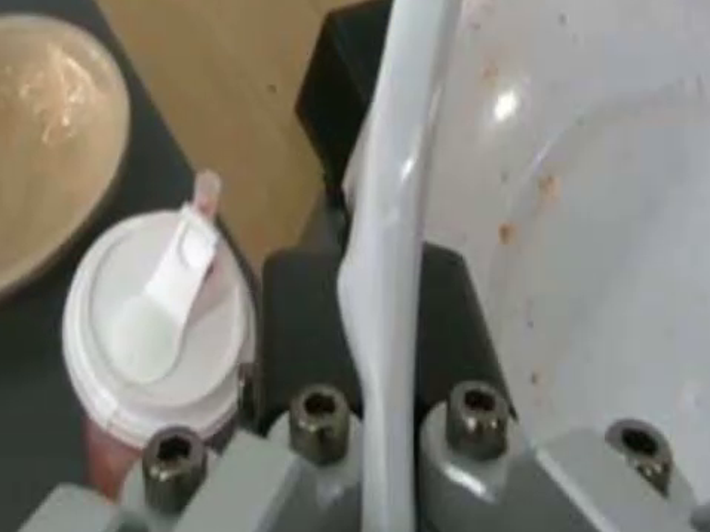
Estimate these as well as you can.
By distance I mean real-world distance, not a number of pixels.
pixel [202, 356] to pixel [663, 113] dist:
21 cm
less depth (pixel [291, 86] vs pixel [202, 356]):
pixel [202, 356]
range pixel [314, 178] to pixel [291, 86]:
8 cm
